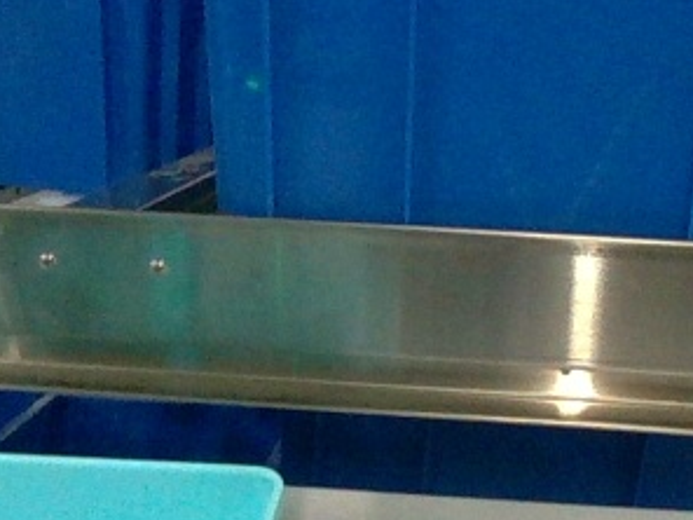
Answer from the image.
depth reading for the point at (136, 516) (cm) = 42
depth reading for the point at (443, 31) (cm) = 44
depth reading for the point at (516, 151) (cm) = 45
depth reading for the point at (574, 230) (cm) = 46
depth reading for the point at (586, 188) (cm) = 45
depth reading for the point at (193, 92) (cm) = 67
